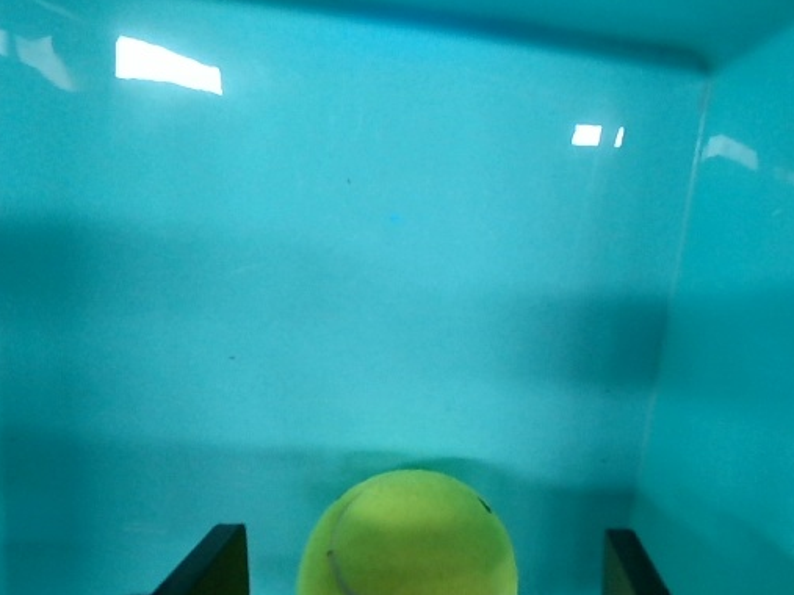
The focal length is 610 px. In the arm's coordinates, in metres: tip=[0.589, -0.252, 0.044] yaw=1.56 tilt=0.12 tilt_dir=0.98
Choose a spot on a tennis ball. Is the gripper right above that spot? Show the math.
Tennis ball: pixel (407, 578)
Spot straight below the gripper: (430, 542)
Offset right in the picture ≈ -0.006 m
Offset up in the picture ≈ -0.006 m
Picture right, in the arm's axes = (cos(yaw), sin(yaw)) = (cos(1.56), sin(1.56)) = (0.011, 1.000)
Picture up, in the arm's axes = (-sin(yaw), cos(yaw)) = (-1.000, 0.011)
Move = offset right * picture right + offset up * picture up = -0.006 * (0.011, 1.000) + (-0.006) * (-1.000, 0.011) = (0.006, -0.006) m
New position = tip + move = (0.589, -0.252) + (0.006, -0.006) = (0.595, -0.258) m
Length of the move = sqrt(0.006^2 + (-0.006)^2) = 0.008 m
Lined up (within 0.02 m)? 0.008 < 0.02, so yes
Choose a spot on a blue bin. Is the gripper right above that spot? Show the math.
Blue bin: pixel (780, 337)
Spot straight below the gripper: (430, 542)
Offset right in the picture ≈ 0.092 m
Offset up in the picture ≈ 0.055 m
Picture right, in the arm's axes = (cos(yaw), sin(yaw)) = (cos(1.56), sin(1.56)) = (0.011, 1.000)
Picture up, in the arm's axes = (-sin(yaw), cos(yaw)) = (-1.000, 0.011)
Move = offset right * picture right + offset up * picture up = 0.092 * (0.011, 1.000) + 0.055 * (-1.000, 0.011) = (-0.054, 0.093) m
New position = tip + move = (0.589, -0.252) + (-0.054, 0.093) = (0.535, -0.159) m
Length of the move = sqrt((-0.054)^2 + 0.093^2) = 0.108 m
Lined up (within 0.02 m)? 0.108 >= 0.02, so no
